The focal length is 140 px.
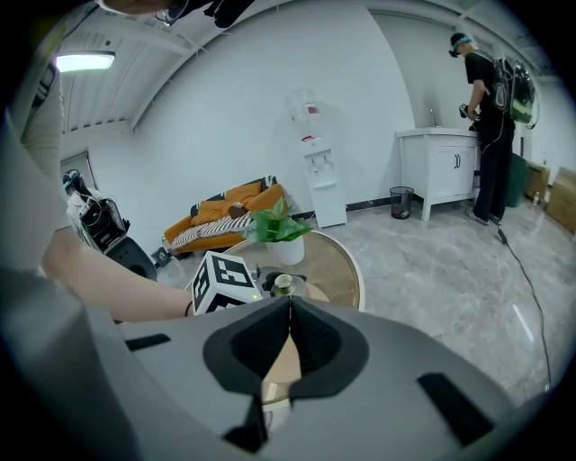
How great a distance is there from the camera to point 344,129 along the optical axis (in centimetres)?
118.6

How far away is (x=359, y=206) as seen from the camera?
1589mm

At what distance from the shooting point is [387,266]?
2.617 ft

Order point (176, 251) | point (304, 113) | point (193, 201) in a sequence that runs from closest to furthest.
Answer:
point (304, 113) → point (176, 251) → point (193, 201)

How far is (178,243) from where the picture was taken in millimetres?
1598

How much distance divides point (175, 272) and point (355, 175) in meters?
2.77

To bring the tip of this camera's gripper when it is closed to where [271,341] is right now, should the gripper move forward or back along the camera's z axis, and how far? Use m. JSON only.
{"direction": "back", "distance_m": 0.027}

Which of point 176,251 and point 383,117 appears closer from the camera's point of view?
point 383,117

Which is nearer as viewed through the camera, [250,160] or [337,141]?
[337,141]

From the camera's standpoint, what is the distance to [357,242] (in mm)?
1105

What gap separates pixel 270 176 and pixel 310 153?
2.189 ft

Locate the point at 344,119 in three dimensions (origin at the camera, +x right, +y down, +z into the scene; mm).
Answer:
(570, -1162, 1132)

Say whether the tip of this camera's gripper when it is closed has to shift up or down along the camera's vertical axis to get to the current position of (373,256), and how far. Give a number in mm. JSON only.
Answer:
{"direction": "down", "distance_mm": 140}

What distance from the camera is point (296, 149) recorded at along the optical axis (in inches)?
55.23

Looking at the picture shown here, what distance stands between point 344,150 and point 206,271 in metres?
1.64

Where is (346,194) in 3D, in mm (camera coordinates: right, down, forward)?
(694, -431, 1550)

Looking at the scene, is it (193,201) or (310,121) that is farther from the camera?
(193,201)

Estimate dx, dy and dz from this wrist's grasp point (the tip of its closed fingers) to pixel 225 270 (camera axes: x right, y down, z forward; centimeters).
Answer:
(-7.4, -0.3, 5.2)

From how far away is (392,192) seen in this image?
116.7 cm

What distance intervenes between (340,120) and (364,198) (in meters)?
0.93

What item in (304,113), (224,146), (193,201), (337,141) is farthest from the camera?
(193,201)

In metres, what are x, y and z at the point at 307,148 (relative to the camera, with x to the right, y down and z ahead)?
(0.157, -0.732, 1.096)

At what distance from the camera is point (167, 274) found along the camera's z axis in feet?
5.36

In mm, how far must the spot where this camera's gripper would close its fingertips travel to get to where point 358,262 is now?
978

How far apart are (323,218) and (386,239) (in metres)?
0.65

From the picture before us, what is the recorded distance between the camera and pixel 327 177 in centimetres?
120.3

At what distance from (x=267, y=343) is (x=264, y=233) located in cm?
27.6
